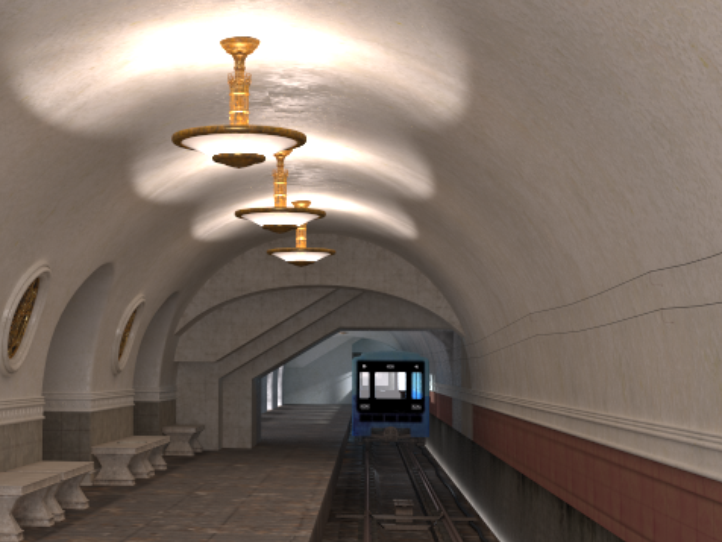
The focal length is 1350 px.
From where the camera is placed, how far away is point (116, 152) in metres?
12.5

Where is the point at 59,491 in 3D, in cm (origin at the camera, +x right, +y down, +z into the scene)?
(-333, 244, 1466)

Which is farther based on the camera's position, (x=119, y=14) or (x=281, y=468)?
(x=281, y=468)

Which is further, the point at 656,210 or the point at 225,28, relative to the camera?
the point at 225,28

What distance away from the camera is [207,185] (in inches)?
646

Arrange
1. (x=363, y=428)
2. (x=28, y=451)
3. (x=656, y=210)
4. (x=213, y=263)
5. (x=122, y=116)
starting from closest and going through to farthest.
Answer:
(x=656, y=210)
(x=122, y=116)
(x=28, y=451)
(x=213, y=263)
(x=363, y=428)

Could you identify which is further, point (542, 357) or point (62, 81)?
point (542, 357)

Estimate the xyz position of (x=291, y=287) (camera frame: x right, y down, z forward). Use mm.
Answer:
(-1278, 308, 24824)

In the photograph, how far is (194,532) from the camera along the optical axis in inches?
503

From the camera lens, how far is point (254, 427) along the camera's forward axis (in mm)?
27246

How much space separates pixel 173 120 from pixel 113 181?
1376 millimetres

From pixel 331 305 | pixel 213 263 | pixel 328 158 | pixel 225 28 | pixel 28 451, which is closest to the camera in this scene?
pixel 225 28

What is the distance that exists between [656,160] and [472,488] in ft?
64.4

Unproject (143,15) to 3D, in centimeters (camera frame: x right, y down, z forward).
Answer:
(-147, -173, 902)

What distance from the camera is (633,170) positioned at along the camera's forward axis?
7.83m

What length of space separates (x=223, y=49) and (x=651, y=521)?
179 inches

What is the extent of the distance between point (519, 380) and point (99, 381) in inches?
222

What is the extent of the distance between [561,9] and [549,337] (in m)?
7.37

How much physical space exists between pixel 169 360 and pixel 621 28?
62.2 ft

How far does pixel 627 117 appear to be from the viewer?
23.9 feet

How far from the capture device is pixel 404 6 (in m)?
8.35

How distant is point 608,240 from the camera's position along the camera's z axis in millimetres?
9374

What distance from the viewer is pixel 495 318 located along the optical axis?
18.3 m
